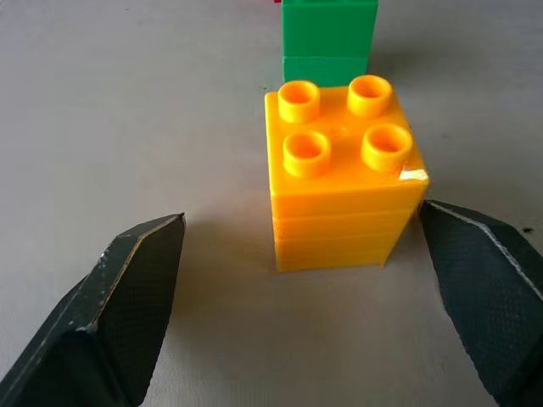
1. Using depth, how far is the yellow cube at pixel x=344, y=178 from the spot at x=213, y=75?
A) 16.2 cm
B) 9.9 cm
B
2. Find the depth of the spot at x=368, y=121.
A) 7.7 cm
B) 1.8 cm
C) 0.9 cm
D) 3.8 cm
A
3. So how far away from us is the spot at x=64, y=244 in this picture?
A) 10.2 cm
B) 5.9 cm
A
